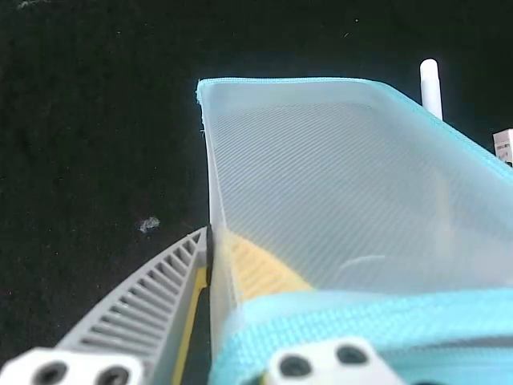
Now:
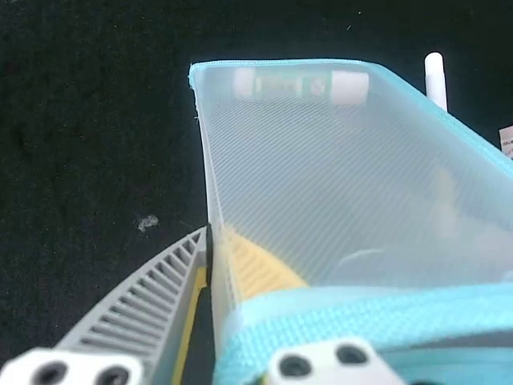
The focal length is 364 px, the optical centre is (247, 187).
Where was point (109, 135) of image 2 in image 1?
[111, 138]
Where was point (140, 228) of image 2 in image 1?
[142, 229]
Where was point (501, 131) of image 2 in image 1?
[495, 135]
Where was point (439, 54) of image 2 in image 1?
[434, 61]
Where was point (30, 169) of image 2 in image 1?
[33, 171]
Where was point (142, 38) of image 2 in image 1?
[144, 44]
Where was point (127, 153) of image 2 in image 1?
[129, 156]
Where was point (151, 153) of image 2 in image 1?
[152, 156]
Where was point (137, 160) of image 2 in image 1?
[139, 163]
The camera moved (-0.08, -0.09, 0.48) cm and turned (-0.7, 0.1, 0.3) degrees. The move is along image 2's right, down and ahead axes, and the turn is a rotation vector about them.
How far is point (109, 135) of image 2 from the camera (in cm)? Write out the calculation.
In image 1: (111, 138)
Lens distortion: small
Corrected for the turn = (111, 138) rotated by (0.7, -0.1, -0.3) degrees = (110, 134)
Disparity in x = 110 - 109 = 1 px, too small to triangulate
Depth by eye ≈ 23.6 cm
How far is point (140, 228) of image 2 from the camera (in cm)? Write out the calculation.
In image 1: (142, 229)
Lens distortion: small
Corrected for the turn = (142, 229) rotated by (0.7, -0.1, -0.3) degrees = (142, 225)
Disparity in y = 225 - 228 = -3 px, too small to triangulate
Depth by eye ≈ 23.4 cm
